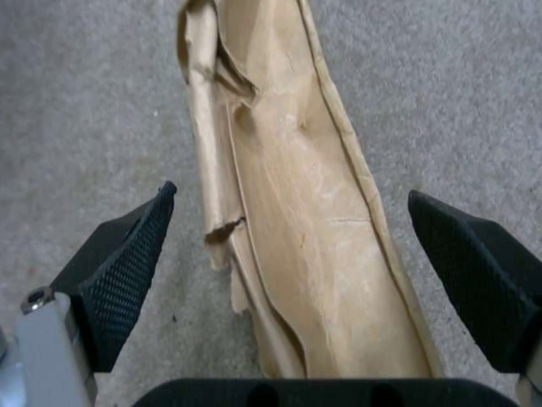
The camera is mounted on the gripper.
> Between the point at (491, 310) and the point at (219, 225), which is at greater depth? Answer in JSON.
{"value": "point at (219, 225)"}
> What is the depth value of the point at (499, 352)? Answer in cm. Answer in JSON.
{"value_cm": 7.7}
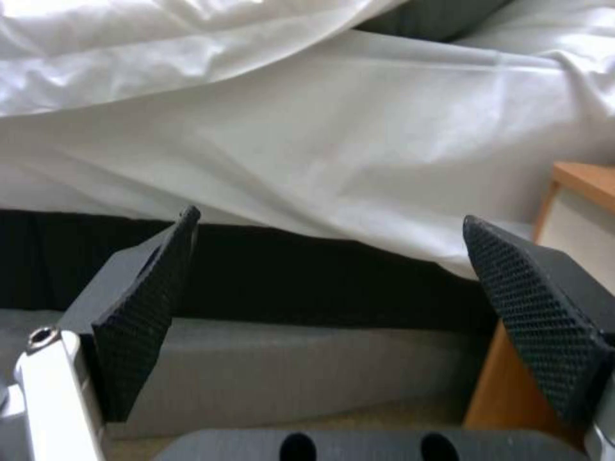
> Between the point at (506, 389) and the point at (510, 219), which is at greater depth? Answer in JSON.
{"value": "point at (506, 389)"}
> What is the depth value of the point at (97, 262)? Answer in cm. Answer in JSON.
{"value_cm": 44.2}
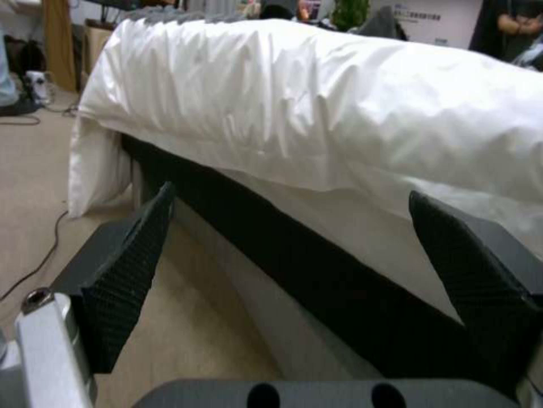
> What is the depth value of the point at (511, 222)? Answer in cm. Answer in JSON.
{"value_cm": 25.8}
